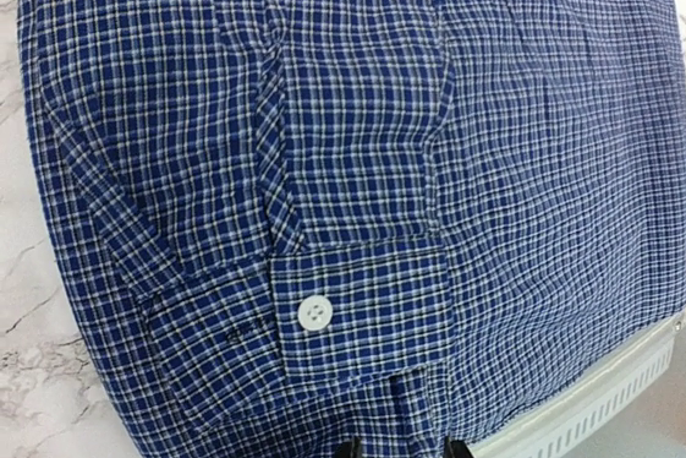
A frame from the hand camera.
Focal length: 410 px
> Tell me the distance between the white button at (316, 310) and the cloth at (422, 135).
~0.074m
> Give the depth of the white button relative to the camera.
The depth is 0.139m.
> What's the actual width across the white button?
About 0.012m across.
